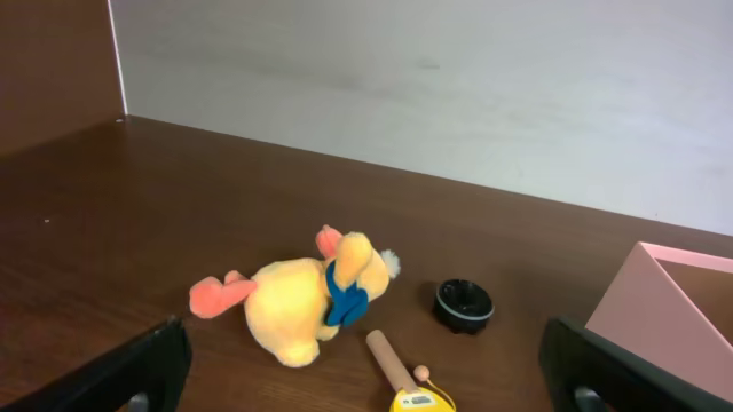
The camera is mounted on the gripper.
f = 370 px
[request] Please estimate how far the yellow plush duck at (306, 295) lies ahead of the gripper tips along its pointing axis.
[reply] 0.140 m.
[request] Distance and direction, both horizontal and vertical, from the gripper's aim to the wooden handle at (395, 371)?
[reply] Right: 0.021 m, down: 0.157 m.
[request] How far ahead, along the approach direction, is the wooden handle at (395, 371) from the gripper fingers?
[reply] 0.121 m.
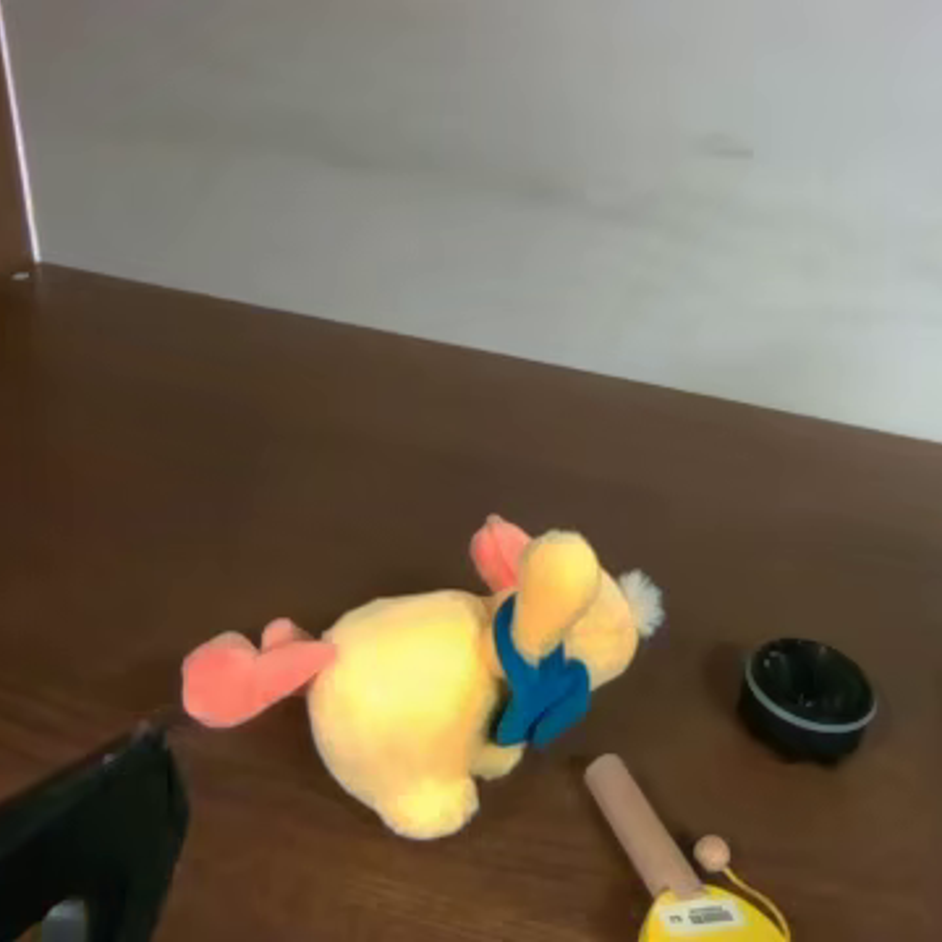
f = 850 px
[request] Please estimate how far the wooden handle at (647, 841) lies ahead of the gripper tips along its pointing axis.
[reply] 0.124 m.
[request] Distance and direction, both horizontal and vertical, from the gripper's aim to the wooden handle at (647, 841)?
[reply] Right: 0.019 m, down: 0.157 m.
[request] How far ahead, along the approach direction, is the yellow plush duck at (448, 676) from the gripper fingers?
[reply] 0.140 m.
